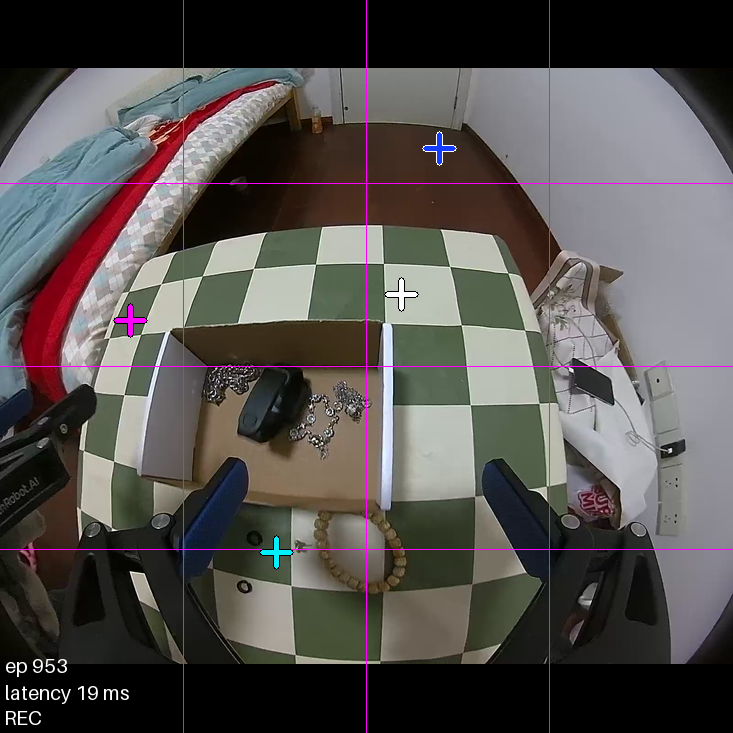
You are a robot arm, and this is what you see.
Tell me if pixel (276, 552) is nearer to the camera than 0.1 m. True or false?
false
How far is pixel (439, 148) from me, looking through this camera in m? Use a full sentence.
Looking through the camera, pixel (439, 148) is about 1.230 m away.
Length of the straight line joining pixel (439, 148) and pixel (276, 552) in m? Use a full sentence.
The 3D distance between pixel (439, 148) and pixel (276, 552) comes to 1.923 m.
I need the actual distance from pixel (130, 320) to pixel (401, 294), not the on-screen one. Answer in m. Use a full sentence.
The distance from pixel (130, 320) to pixel (401, 294) is 0.354 m.
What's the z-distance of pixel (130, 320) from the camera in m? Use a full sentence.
From the lens, pixel (130, 320) is about 0.279 m away.
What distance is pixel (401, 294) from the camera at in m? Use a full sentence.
From where the picture was taken, pixel (401, 294) is about 0.277 m away.
